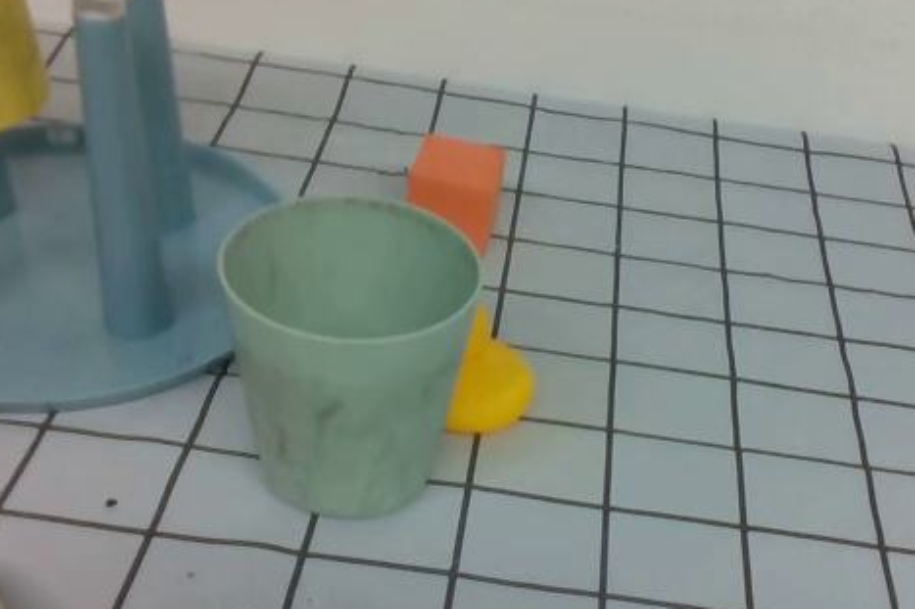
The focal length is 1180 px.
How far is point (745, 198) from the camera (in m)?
0.524
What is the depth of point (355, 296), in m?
0.383
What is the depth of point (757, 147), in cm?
55.9
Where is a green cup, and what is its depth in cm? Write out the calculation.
Location: (351, 292)
Endpoints: (334, 198), (401, 506)
Apparent size = sqrt((401 - 334)**2 + (506 - 198)**2) = 315 px
Real size ~ 9.8 cm
Distance from the camera = focal length * real size / apparent size = 1180 * 9.8 / 315 = 36.7 cm
